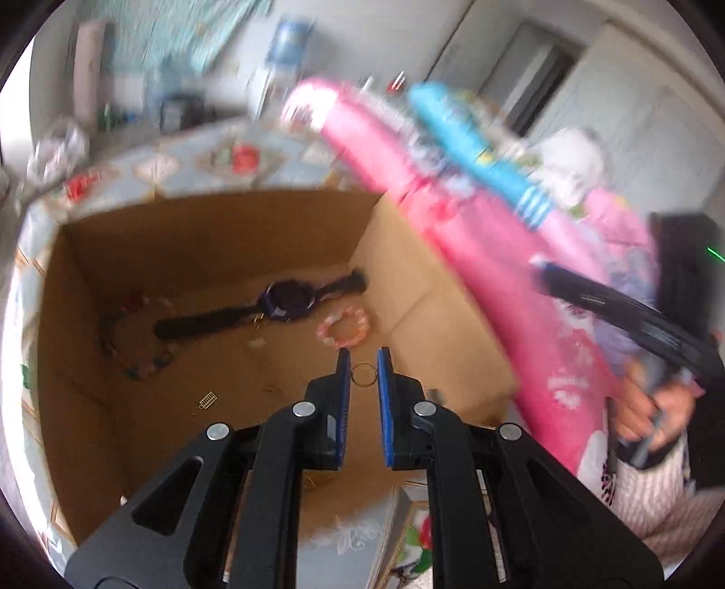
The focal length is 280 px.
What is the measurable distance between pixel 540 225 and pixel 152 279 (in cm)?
75.2

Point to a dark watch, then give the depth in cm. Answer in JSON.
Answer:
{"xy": [280, 301], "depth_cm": 25.6}

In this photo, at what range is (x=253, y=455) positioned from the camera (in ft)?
0.19

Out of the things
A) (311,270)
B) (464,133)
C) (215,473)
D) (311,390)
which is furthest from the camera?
(464,133)

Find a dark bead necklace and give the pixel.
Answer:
(136, 344)

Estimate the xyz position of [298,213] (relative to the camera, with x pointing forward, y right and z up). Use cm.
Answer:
(23.8, -5.9, 6.7)

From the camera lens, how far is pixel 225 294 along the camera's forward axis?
25.1 centimetres

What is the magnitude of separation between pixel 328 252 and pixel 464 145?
1.819 ft

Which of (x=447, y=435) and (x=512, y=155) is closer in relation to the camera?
(x=447, y=435)

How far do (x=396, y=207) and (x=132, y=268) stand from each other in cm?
24.8

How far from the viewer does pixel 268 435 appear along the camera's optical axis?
6.3 centimetres

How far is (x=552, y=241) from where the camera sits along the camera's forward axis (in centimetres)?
56.9

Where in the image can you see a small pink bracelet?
(344, 326)

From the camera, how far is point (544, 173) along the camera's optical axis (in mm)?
783

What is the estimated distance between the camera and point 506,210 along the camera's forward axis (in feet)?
1.99

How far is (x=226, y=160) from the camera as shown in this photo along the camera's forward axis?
379 mm

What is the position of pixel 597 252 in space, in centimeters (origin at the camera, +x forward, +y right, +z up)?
(56.6, 64.8, 9.9)

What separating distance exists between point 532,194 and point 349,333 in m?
0.59

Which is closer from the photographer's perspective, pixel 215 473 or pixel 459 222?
pixel 215 473

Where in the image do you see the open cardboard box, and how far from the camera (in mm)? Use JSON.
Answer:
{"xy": [136, 253], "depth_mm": 171}

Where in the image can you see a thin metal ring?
(363, 375)

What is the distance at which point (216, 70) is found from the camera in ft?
4.00
